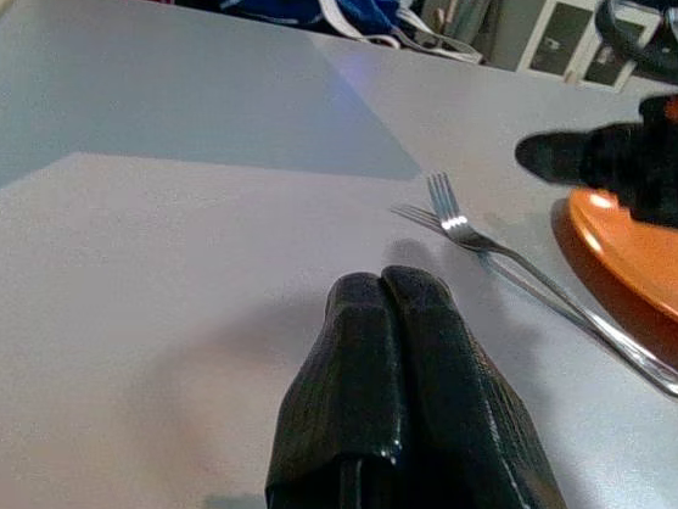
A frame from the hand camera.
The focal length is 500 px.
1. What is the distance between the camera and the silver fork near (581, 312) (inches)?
10.8 inches.
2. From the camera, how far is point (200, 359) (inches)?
I'd say 7.2 inches.
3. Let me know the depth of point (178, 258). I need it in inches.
That's 8.9 inches.
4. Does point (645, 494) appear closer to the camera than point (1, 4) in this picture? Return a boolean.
true
